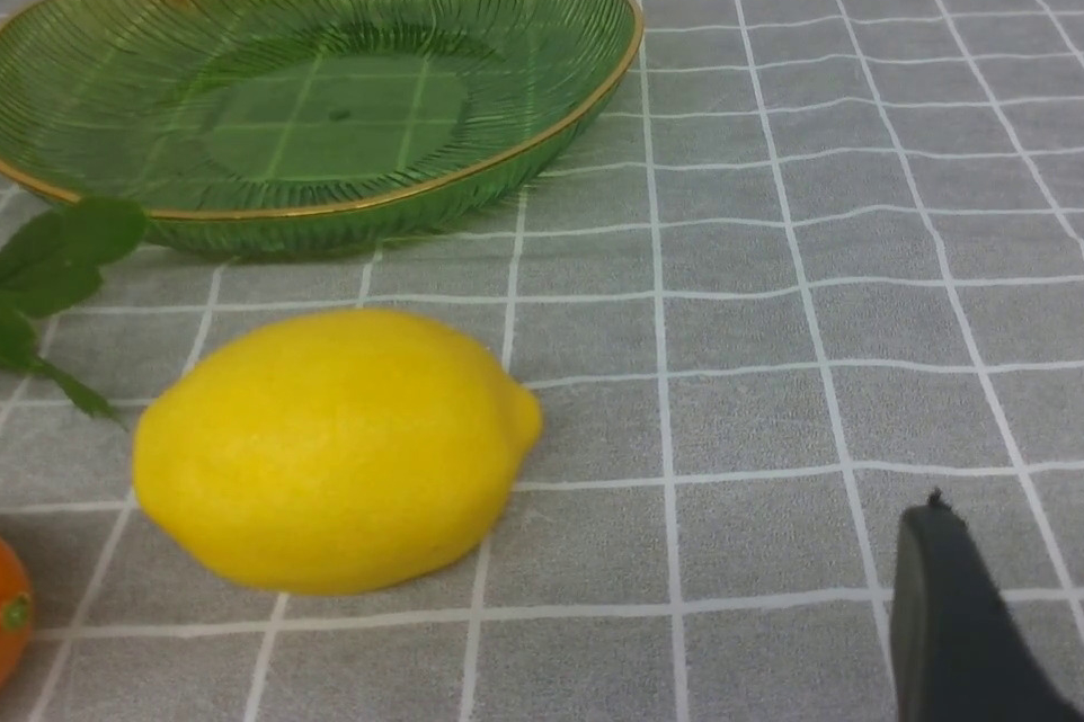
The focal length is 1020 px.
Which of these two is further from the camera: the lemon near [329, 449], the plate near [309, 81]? The plate is the farther one.
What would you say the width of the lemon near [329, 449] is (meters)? The lemon near [329, 449]: about 0.086 meters.
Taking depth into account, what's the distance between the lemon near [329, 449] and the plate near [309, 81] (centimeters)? Straight line: 27.1 centimeters.
